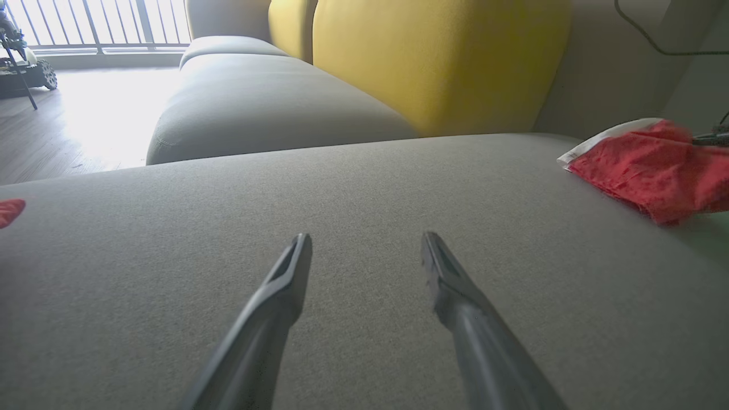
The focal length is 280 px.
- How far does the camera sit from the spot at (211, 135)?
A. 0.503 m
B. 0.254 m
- A
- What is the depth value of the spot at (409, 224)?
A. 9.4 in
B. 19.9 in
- A
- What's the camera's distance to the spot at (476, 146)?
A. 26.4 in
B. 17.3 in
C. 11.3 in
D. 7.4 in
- B
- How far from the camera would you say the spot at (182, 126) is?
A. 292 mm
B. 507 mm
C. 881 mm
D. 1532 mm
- B
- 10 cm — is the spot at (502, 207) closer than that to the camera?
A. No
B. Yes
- A
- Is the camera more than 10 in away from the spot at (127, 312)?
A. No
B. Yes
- A
